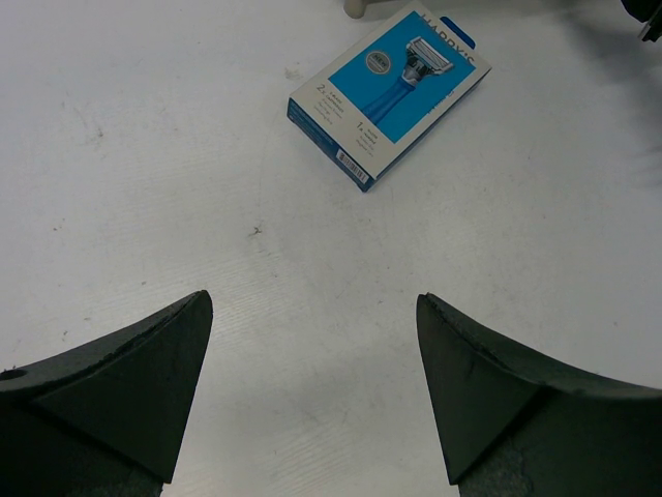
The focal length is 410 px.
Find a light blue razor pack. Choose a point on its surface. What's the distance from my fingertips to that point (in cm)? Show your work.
Where the fingertips would meet: at (315, 300), depth ≈ 14.9 cm
Light blue razor pack: at (373, 103), depth ≈ 38.7 cm
Forward = object depth - fingertip depth = 38.7 - 14.9 = 23.8 cm
Right of the fingertips ≈ 4.8 cm
Down from the fingertips ≈ -16.0 cm
Straight-line distance = √(forward² + right² + down²) = √(23.8² + 4.8² + (-16.0)²) = 29.1 cm
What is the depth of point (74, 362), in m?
0.08
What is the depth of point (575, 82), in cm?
48.0
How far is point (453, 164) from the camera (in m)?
0.43
